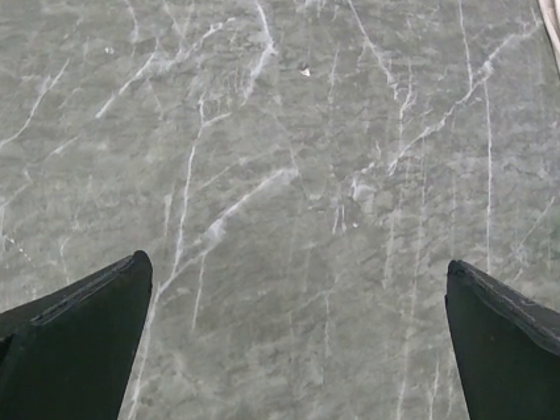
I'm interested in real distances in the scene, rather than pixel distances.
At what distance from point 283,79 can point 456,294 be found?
1.255 feet

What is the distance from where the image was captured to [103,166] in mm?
406

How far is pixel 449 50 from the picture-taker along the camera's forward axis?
57.2 centimetres

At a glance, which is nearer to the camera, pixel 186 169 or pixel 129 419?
pixel 129 419

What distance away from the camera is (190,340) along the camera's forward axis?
37.6 cm

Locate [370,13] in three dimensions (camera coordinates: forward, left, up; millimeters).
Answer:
(555, -99, 214)

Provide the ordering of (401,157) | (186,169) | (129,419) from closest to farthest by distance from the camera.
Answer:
(129,419)
(186,169)
(401,157)

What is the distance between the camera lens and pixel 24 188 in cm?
38.3

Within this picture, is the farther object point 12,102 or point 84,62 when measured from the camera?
point 84,62

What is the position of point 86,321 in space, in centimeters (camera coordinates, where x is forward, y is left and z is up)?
(11.2, 4.1, -2.4)

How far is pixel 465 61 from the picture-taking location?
22.55 inches

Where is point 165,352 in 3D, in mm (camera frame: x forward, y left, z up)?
(368, 80, -100)

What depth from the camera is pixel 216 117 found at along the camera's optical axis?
1.479ft

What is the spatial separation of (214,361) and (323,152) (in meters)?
0.207

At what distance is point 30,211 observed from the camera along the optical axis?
14.90 inches

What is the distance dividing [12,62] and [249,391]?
313 mm

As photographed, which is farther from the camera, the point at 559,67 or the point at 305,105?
the point at 559,67

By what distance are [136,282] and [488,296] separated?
0.090 m

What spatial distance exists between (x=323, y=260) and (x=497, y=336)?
32.6cm

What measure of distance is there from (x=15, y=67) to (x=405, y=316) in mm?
373

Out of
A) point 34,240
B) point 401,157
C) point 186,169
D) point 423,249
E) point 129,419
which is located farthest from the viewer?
point 401,157

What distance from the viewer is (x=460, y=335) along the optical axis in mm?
132

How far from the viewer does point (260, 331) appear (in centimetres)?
39.2
